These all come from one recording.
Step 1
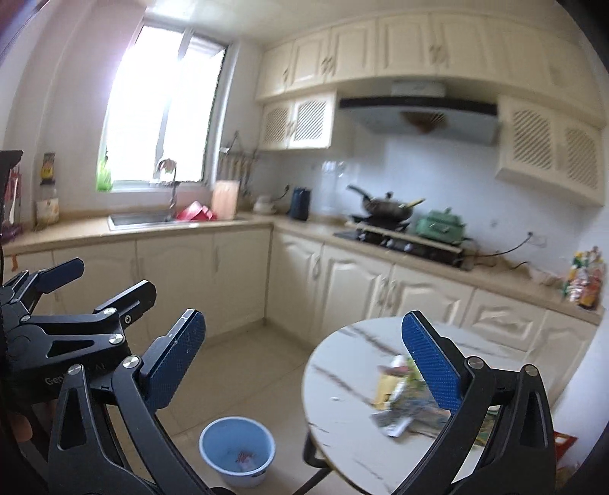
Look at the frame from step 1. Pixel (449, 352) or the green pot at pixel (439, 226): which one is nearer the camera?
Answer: pixel (449, 352)
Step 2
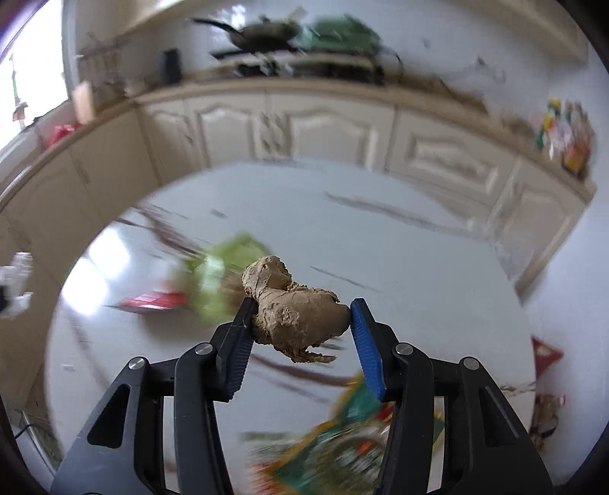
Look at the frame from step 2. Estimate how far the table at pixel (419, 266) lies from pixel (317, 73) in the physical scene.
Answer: 82.3cm
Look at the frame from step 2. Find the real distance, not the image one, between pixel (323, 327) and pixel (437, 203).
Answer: 28.6cm
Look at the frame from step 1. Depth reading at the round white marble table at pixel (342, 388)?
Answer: 34.7cm
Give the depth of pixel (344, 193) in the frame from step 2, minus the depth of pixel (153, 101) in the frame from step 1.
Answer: -90.8cm
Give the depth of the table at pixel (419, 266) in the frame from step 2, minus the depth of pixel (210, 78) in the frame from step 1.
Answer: -127.5cm
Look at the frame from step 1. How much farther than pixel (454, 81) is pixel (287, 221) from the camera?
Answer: 74.1cm
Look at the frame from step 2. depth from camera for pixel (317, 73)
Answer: 71.0cm
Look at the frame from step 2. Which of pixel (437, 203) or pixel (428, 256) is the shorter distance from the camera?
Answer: pixel (428, 256)
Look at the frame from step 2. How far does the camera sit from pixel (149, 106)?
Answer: 82.1cm
